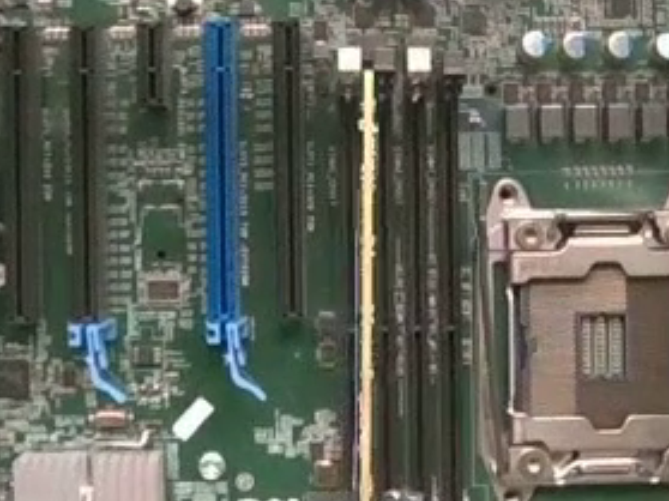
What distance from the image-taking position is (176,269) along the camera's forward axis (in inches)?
11.54

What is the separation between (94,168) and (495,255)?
0.410ft

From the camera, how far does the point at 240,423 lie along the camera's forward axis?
0.969ft

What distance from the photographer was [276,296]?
0.29 meters

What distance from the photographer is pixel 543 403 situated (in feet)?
0.97

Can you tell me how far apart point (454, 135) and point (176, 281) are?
96 mm

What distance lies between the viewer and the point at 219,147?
0.28 m

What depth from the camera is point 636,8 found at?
0.29 metres

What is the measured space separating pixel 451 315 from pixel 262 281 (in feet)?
0.19

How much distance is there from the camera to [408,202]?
0.29m

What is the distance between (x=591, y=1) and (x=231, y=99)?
117 millimetres

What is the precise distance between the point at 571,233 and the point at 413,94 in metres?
0.07

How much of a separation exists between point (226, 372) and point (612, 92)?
14.9 centimetres

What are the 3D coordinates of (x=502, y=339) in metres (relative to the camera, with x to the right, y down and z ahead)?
(0.052, 0.027, 0.295)

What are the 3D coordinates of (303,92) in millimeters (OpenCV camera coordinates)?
(-10, -49, 290)

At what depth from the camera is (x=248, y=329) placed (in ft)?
0.96

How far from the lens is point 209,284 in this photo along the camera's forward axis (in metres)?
0.28

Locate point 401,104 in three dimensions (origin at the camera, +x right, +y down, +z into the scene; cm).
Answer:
(2.1, -4.5, 29.1)
